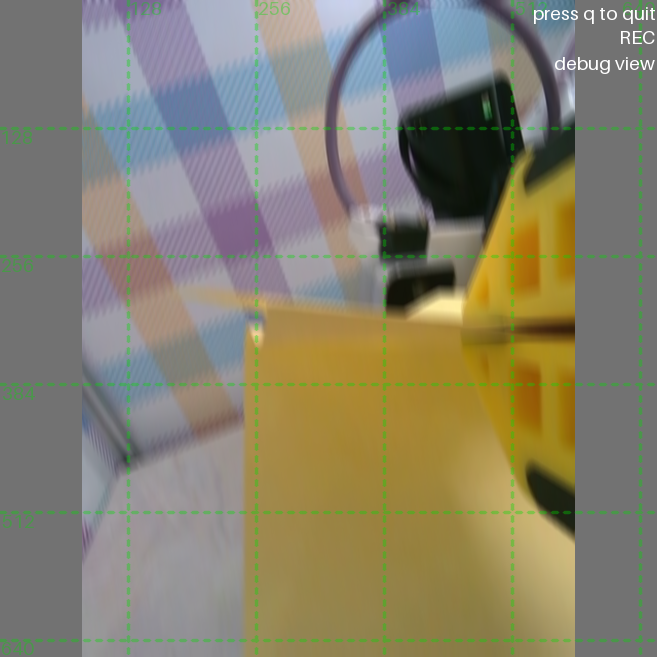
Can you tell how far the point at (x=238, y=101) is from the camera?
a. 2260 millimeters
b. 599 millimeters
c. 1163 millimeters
b. 599 millimeters
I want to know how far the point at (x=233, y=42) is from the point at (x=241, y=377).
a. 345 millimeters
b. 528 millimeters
b. 528 millimeters
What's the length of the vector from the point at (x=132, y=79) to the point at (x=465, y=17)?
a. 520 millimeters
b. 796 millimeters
a. 520 millimeters
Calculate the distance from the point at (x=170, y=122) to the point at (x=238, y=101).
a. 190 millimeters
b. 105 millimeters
b. 105 millimeters
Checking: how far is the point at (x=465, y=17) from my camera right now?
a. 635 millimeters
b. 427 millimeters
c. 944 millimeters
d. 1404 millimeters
a. 635 millimeters
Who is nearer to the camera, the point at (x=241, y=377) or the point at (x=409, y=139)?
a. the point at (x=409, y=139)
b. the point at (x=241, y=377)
a. the point at (x=409, y=139)
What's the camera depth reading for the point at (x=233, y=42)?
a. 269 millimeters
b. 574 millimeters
b. 574 millimeters
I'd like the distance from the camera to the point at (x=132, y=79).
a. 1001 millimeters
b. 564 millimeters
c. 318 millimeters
b. 564 millimeters
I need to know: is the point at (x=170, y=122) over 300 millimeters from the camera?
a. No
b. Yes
b. Yes
